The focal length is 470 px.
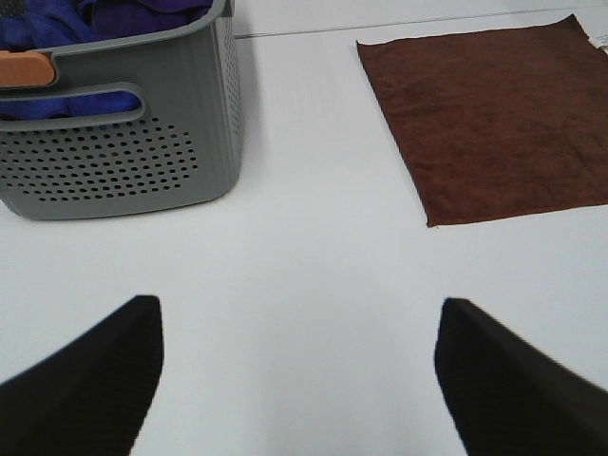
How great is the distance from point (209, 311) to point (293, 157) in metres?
0.205

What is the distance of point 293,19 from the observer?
2.421 ft

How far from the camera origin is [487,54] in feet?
2.160

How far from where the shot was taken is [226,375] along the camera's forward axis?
369 millimetres

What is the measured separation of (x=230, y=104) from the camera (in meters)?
0.449

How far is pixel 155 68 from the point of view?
0.350m

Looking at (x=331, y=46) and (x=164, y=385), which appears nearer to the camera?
(x=164, y=385)

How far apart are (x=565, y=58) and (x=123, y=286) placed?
0.626m

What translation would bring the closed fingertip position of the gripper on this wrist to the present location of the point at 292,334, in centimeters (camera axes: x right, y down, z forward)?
(-0.8, 7.4, 26.9)

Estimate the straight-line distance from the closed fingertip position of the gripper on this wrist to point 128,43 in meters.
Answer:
0.278

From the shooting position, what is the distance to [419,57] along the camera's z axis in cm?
65.9

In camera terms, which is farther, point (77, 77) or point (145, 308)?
point (77, 77)

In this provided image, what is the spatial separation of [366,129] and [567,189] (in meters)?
0.222

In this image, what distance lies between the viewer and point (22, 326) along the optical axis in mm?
401

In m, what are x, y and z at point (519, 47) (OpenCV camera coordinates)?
(0.305, -0.224, 0.666)

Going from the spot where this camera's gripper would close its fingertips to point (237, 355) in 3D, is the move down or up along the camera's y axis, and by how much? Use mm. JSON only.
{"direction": "down", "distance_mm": 88}

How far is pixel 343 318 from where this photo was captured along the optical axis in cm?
39.9

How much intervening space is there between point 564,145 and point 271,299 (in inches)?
14.66

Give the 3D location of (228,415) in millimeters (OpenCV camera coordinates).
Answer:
(-55, 154, 350)

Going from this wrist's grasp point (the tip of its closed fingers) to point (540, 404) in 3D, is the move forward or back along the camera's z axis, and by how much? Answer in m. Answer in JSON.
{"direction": "back", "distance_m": 0.045}

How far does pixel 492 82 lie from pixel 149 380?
607 mm

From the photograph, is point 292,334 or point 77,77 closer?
point 77,77

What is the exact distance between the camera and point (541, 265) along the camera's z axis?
1.410ft

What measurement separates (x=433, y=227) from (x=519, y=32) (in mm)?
405

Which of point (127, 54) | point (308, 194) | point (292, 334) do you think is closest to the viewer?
point (127, 54)

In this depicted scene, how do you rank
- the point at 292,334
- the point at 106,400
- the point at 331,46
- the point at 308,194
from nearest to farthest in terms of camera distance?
the point at 106,400, the point at 292,334, the point at 308,194, the point at 331,46

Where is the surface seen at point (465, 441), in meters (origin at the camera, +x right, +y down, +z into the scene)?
(0.036, 0.052, 0.105)
